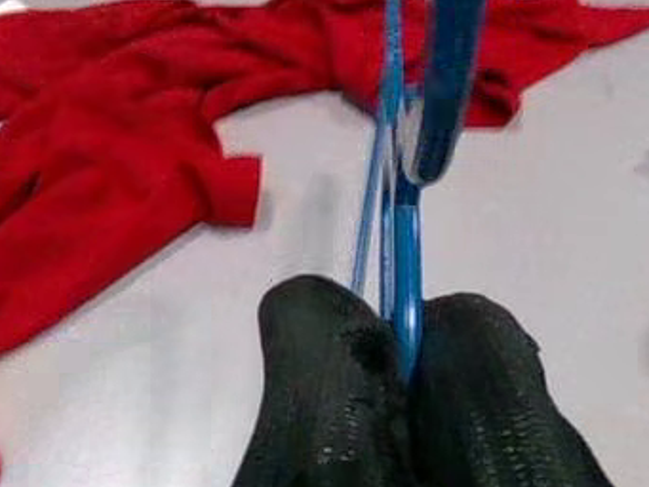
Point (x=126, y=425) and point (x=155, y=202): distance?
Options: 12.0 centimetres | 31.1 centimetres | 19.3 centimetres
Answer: 12.0 centimetres
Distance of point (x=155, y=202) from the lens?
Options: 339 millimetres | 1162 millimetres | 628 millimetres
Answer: 339 millimetres
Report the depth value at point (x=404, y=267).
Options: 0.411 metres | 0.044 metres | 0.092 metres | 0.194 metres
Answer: 0.092 metres
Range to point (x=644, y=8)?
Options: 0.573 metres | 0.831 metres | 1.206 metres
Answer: 0.573 metres
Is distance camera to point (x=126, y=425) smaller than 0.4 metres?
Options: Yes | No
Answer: Yes
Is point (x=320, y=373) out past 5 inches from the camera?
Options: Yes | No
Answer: No
